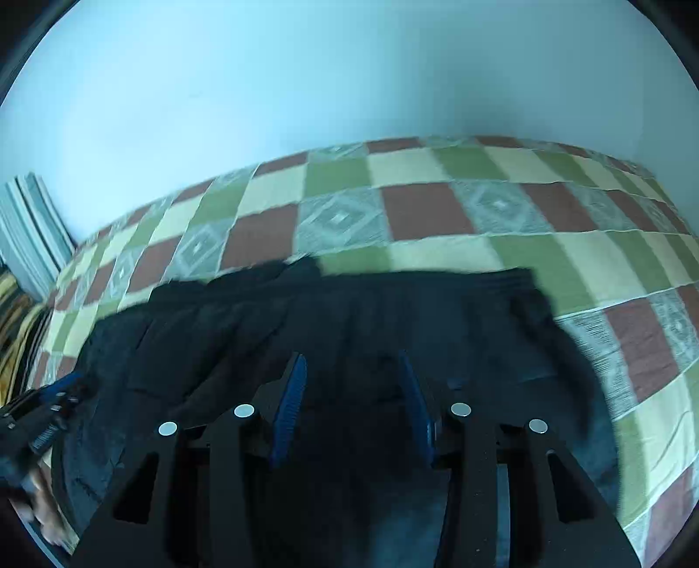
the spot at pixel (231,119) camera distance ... 38.8 cm
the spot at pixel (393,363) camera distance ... 17.5 cm
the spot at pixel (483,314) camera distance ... 18.8 cm
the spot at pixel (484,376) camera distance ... 16.0 cm
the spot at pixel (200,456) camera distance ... 6.0 cm
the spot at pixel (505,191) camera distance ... 29.2 cm
